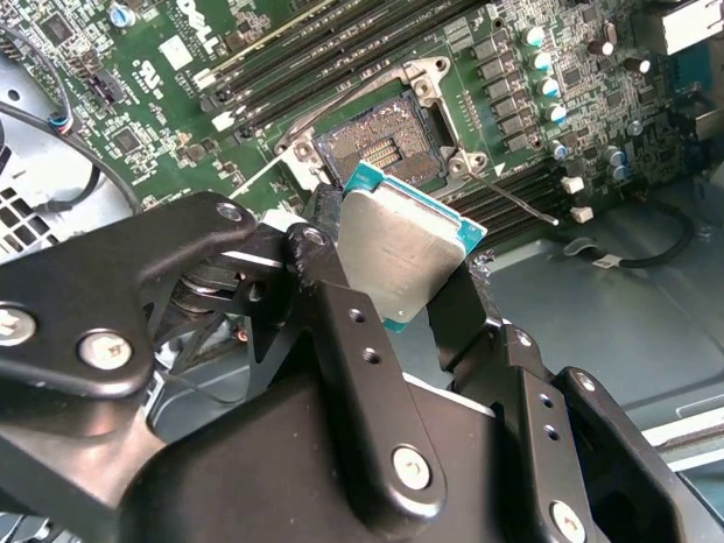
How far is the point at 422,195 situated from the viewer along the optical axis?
0.142 meters

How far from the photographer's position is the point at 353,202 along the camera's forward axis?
137 millimetres

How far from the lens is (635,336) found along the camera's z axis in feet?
0.664

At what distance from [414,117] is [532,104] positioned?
0.062 m

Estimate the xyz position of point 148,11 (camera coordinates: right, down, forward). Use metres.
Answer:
(-0.103, -0.126, 0.220)

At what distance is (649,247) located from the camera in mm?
235

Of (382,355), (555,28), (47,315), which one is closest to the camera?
(47,315)

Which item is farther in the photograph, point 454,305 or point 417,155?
point 417,155

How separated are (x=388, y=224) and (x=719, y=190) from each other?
0.568 feet

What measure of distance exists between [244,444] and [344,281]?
47mm

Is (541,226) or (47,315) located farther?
(541,226)

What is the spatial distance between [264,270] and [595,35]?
8.43 inches

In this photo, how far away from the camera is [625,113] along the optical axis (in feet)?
0.798

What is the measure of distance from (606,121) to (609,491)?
0.214 metres

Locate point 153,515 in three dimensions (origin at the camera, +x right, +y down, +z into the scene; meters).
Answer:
(-0.023, 0.027, 0.051)

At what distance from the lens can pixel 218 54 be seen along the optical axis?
0.754ft

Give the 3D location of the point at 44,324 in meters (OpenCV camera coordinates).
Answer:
(-0.042, 0.007, 0.060)

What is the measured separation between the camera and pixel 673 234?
233 millimetres

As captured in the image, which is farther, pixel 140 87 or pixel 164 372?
pixel 164 372

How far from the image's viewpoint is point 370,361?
82 millimetres

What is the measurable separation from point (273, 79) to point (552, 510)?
223 mm

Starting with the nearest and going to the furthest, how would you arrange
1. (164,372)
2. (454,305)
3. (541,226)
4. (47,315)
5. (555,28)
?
1. (47,315)
2. (454,305)
3. (555,28)
4. (541,226)
5. (164,372)

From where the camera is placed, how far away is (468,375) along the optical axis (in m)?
0.121
